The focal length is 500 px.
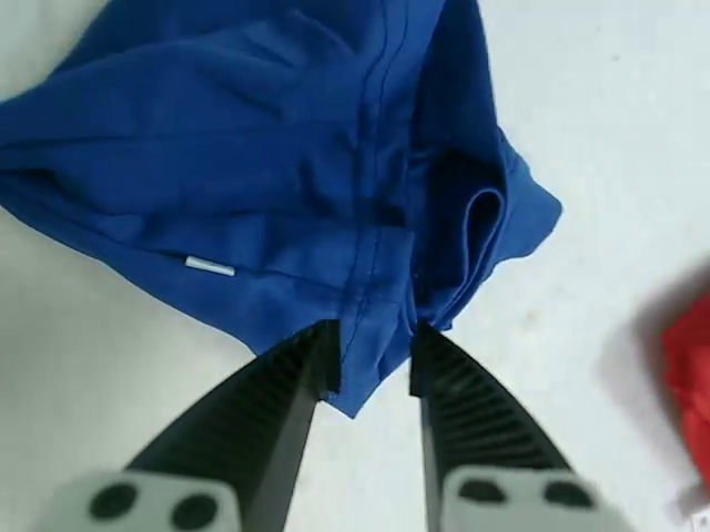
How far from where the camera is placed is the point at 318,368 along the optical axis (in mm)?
122

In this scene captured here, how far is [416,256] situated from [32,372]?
157 mm

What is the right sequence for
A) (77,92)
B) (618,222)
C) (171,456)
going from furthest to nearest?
(618,222) > (77,92) > (171,456)

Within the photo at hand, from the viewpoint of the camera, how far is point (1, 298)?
192 mm

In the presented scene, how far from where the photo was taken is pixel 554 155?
0.202m

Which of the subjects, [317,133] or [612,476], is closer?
[317,133]

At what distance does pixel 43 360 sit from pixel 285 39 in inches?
6.05

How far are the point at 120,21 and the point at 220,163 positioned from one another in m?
0.054

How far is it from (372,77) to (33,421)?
0.186 metres

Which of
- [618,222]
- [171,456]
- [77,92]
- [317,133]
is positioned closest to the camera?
[171,456]

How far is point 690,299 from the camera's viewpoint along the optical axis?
0.707 feet

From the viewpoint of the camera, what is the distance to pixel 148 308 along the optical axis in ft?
0.647

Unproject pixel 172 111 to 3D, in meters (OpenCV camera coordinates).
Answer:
(-0.058, -0.046, 0.150)

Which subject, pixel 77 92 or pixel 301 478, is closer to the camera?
pixel 77 92

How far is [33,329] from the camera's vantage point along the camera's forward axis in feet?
0.639

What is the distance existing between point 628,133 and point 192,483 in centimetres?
20.3

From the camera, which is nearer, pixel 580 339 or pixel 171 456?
pixel 171 456

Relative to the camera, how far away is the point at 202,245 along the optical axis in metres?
0.170

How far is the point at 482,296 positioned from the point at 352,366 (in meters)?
0.063

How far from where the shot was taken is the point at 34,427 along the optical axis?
0.200 metres

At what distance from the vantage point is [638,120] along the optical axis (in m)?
0.203

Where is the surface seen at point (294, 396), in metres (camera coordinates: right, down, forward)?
(-0.015, 0.027, 0.103)

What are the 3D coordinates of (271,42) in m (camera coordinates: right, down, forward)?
(-0.029, -0.068, 0.152)
